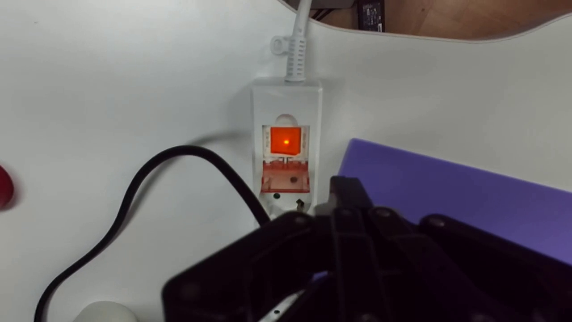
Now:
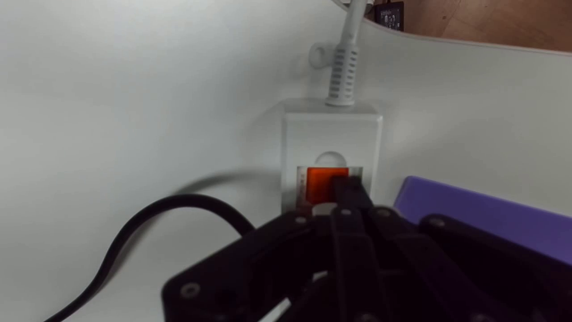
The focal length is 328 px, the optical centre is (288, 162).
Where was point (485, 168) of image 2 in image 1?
[413, 130]
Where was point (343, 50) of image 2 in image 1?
[294, 40]
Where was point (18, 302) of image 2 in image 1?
[51, 248]
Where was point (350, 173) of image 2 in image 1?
[302, 131]
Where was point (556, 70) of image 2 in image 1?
[459, 53]
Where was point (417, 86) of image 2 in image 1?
[355, 66]
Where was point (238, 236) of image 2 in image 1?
[225, 189]
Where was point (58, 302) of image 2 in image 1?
[83, 247]
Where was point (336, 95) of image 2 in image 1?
[291, 74]
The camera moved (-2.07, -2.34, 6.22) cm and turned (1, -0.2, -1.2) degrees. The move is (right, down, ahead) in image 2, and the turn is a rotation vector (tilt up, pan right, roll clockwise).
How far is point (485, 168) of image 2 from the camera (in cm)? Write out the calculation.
Same point in image 1: (413, 130)
Lens distortion: small
Corrected for the turn = (413, 130) rotated by (-1, 0.2, 1.2) degrees = (415, 138)
Parallax in x = 415 − 485 = -70 px
Pixels from centre = 415 − 288 = 127 px
Depth = (focal length × move right − pixels from centre × move ahead) / parallax = (328 × (-2.07) − 127 × 6.22) / (-70) = (-678.96 − 789.94) / (-70) = -1468.9 / (-70) = 21.0 cm
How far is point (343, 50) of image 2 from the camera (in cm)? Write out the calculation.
Same point in image 1: (294, 40)
Lens distortion: small
Corrected for the turn = (294, 40) rotated by (-1, 0.2, 1.2) degrees = (298, 47)
Parallax in x = 298 − 343 = -45 px
Pixels from centre = 298 − 288 = 10 px
Depth = (focal length × move right − pixels from centre × move ahead) / parallax = (328 × (-2.07) − 10 × 6.22) / (-45) = (-678.96 − 62.2) / (-45) = -741.16 / (-45) = 16.5 cm
